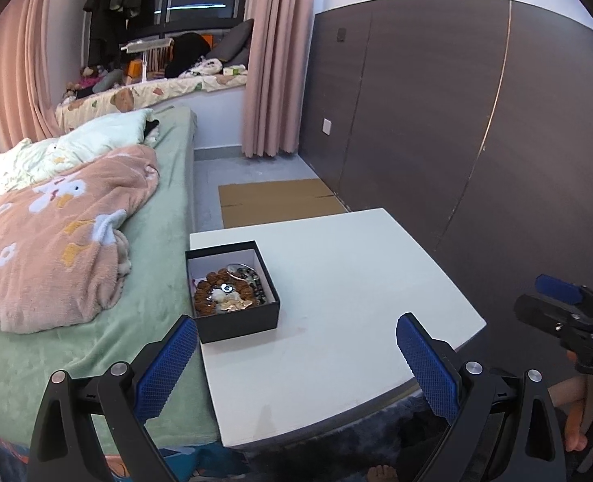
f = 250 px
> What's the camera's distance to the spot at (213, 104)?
Approx. 5.0 feet.
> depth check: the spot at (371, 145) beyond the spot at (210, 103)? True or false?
False.
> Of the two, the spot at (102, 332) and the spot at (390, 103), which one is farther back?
The spot at (390, 103).
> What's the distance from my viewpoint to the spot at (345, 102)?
Approx. 4.1 feet.
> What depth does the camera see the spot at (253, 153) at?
Approx. 5.7 feet.
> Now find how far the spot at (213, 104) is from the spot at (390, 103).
Approx. 4.1 feet.
